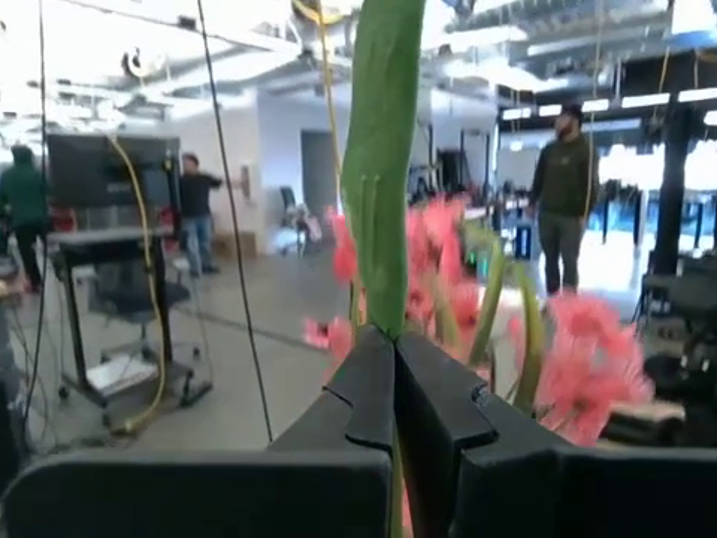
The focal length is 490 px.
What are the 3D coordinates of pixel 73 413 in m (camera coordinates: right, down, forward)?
(-1.526, 0.774, 2.539)

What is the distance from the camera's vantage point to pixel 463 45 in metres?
4.93

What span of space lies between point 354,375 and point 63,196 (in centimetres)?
266.5

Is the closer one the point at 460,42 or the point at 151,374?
the point at 151,374

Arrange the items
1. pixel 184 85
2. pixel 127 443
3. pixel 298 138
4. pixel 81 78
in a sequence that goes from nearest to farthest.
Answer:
1. pixel 127 443
2. pixel 81 78
3. pixel 184 85
4. pixel 298 138

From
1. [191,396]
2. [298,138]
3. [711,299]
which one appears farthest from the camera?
[298,138]

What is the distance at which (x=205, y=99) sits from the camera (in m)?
5.21

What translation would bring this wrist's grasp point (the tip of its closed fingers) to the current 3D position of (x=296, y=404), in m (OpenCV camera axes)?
(-0.362, 0.752, 2.642)

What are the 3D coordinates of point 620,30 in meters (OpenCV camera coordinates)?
(2.488, -2.261, 4.626)

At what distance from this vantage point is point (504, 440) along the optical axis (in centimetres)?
6.0

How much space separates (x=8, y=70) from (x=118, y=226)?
9.377ft

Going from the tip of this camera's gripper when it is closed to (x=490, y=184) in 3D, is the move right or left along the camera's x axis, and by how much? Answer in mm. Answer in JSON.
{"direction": "right", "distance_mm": 1410}

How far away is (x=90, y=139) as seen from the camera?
2.27 meters

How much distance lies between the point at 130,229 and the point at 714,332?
251.8 centimetres

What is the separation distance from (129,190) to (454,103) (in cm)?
370.3

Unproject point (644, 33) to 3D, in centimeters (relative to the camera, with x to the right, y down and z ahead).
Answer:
(270.6, -222.5, 461.2)

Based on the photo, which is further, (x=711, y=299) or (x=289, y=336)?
(x=289, y=336)

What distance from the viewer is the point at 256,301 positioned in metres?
4.70

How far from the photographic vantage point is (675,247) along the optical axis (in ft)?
3.82

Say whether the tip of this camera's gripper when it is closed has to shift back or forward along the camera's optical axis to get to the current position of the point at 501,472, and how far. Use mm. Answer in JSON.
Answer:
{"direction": "back", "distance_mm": 61}

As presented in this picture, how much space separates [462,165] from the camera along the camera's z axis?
5.20 meters

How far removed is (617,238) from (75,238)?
432.7 cm

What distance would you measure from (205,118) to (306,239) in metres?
1.79

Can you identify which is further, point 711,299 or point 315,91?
point 315,91

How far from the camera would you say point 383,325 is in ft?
0.36

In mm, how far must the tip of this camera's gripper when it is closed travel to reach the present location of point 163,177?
2591

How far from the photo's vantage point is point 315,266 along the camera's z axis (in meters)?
5.89
